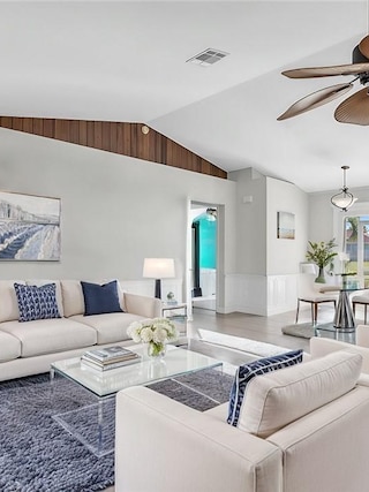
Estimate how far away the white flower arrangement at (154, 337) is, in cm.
285.0
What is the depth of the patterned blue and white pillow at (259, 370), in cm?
141.2
